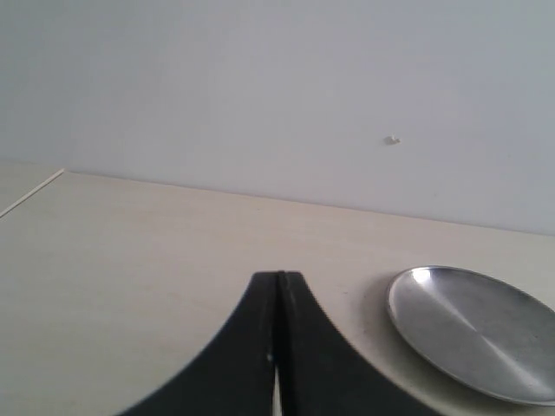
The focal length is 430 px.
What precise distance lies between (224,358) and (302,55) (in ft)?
1.92

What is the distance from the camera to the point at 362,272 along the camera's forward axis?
539mm

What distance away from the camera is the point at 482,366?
16.30 inches

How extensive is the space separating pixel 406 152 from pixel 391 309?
0.30m

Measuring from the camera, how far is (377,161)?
67.9 cm

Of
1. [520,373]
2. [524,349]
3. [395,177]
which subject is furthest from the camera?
[395,177]

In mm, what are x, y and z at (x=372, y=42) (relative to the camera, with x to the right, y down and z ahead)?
(135, -204, 602)

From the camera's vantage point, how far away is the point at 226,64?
62.7cm

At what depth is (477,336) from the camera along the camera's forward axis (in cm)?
45.3

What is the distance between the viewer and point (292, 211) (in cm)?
68.1

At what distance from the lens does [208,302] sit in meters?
0.45

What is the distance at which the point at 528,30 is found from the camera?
0.58m

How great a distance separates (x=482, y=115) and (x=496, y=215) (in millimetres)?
176

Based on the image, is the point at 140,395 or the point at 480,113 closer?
the point at 140,395

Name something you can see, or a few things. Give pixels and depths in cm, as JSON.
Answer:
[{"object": "plate", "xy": [478, 334], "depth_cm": 45.6}]

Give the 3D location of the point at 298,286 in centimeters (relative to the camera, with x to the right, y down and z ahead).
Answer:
(0.6, 2.4, 10.6)

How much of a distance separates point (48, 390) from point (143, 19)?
48.0 centimetres

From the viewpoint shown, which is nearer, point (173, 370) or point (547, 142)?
point (173, 370)
